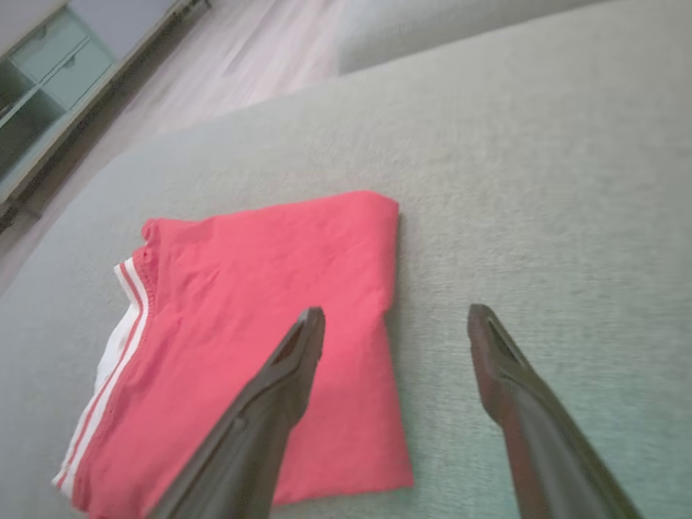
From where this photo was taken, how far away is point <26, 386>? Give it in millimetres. 330
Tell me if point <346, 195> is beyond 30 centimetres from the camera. nope
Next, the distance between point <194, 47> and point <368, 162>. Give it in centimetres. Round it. 256
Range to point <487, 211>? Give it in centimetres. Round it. 19
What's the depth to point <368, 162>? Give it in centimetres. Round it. 26
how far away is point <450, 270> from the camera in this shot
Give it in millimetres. 183
